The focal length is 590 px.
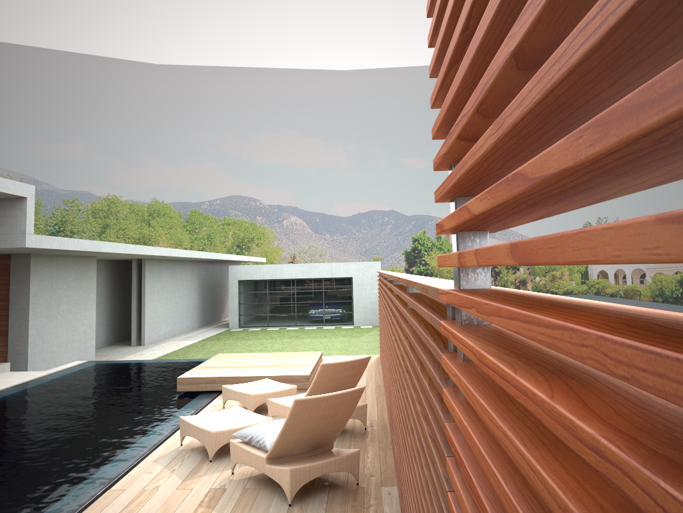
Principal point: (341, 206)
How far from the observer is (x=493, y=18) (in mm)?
819

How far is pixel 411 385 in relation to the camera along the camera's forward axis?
286 cm

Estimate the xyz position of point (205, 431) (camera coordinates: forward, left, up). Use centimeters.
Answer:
(572, 132, -218)

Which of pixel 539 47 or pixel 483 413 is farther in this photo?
pixel 483 413

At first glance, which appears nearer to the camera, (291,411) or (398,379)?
(398,379)

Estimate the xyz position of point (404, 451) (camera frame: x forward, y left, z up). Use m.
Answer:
(3.56, -0.38, -1.48)

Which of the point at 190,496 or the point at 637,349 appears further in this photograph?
the point at 190,496

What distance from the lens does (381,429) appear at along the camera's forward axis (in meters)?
6.59

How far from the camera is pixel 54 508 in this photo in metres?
4.63

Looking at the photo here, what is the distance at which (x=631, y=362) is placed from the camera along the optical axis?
42 centimetres

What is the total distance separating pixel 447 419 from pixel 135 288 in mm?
20447

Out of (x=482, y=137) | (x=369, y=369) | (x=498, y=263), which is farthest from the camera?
(x=369, y=369)

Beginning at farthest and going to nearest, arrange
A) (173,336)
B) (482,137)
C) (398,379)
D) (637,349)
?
1. (173,336)
2. (398,379)
3. (482,137)
4. (637,349)

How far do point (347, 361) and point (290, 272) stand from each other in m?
20.0

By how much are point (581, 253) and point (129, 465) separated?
6059 millimetres

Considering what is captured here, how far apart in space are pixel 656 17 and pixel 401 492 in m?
4.39

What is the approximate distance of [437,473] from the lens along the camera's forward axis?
1878 millimetres

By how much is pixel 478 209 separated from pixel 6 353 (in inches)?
603

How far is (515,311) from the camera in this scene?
0.74 meters

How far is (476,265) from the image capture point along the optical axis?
100 centimetres

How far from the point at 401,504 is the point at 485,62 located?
13.1 feet

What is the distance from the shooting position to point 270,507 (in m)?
4.50

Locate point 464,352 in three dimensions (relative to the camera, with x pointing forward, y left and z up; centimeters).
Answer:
(116, -24, -28)
